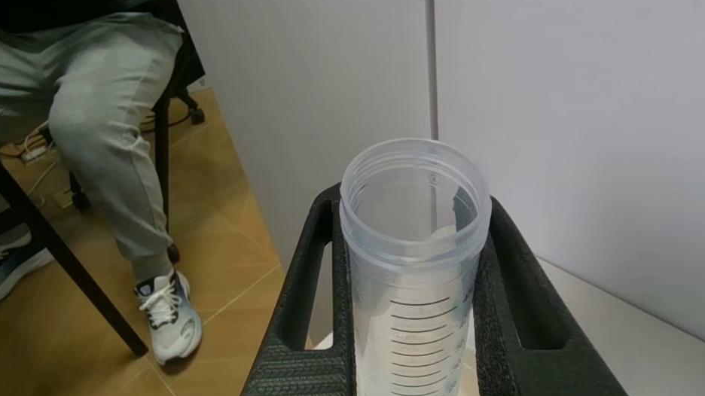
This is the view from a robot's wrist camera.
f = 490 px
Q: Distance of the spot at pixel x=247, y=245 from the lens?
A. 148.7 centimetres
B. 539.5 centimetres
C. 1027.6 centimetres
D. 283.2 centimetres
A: A. 148.7 centimetres
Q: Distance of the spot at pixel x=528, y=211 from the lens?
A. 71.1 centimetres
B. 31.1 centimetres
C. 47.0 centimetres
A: B. 31.1 centimetres
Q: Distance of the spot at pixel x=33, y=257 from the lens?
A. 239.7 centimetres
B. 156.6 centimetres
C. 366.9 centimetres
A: B. 156.6 centimetres
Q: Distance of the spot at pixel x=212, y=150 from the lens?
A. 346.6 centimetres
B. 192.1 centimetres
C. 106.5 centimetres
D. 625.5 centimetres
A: B. 192.1 centimetres
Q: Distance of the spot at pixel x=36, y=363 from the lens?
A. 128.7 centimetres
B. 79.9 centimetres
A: A. 128.7 centimetres
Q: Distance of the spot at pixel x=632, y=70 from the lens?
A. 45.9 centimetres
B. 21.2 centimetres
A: B. 21.2 centimetres
